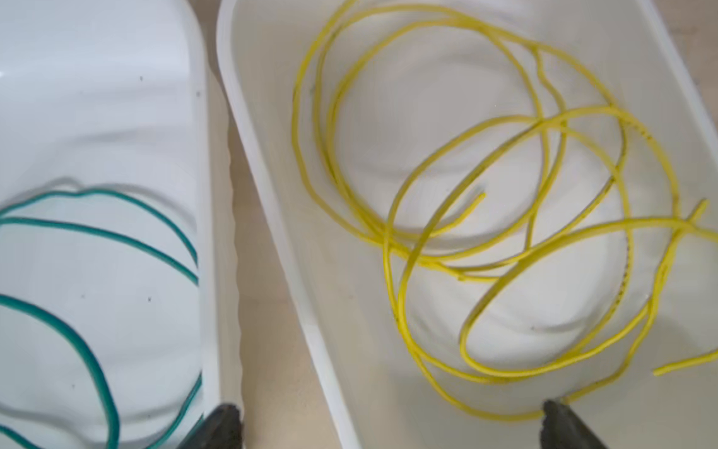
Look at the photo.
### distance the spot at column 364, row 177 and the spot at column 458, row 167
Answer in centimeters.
Best guess: 4.7 centimeters.

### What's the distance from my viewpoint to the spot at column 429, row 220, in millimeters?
About 208 millimeters.

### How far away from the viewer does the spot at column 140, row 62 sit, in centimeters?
Maybe 21.6 centimeters.

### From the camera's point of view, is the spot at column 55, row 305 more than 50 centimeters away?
No

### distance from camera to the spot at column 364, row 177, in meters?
It's 0.211 meters away.

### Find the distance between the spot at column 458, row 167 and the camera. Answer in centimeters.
Somewhere near 21.0 centimeters.

